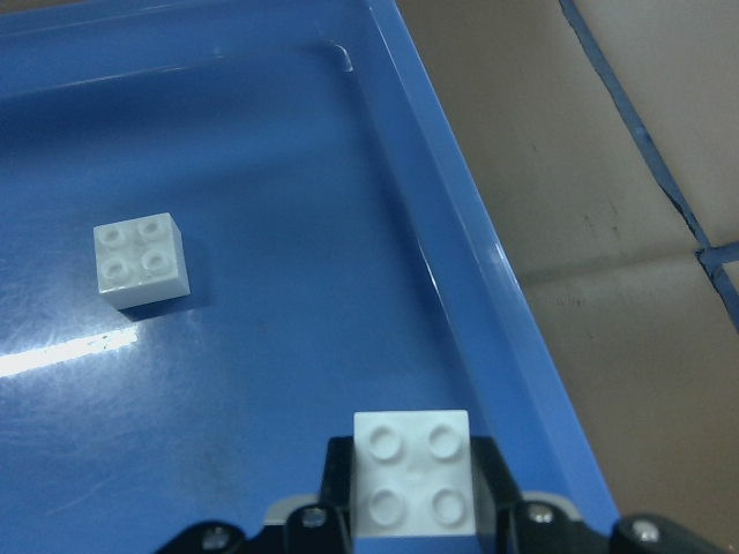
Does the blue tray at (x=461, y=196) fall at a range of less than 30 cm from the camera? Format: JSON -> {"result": true}
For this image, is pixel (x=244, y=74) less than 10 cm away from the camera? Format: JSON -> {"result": false}
